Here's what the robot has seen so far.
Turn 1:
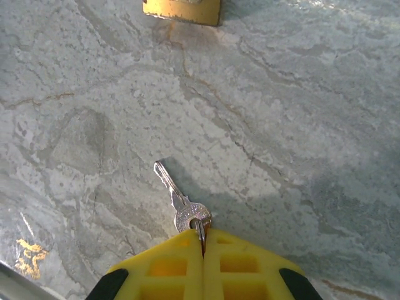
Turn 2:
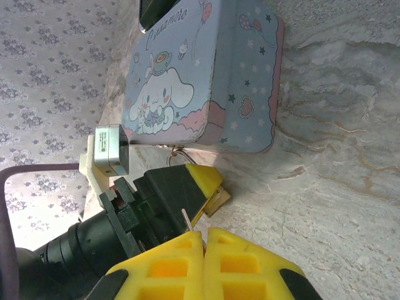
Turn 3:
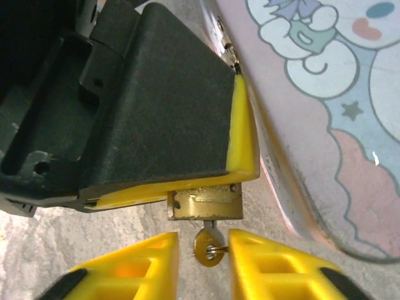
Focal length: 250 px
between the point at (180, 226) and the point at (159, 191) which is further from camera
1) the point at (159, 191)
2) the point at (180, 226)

2

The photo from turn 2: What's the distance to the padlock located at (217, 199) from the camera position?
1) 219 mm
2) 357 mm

1

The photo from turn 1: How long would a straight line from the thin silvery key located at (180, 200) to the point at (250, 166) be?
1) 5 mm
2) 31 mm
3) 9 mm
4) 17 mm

2

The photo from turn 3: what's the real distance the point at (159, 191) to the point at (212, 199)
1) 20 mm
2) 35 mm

1

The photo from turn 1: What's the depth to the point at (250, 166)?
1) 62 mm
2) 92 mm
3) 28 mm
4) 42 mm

2

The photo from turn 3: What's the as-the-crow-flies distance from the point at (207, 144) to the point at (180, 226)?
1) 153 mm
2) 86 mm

2

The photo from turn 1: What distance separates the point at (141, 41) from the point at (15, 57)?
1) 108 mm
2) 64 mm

2

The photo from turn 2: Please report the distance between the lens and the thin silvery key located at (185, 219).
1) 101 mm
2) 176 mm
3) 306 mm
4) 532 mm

2

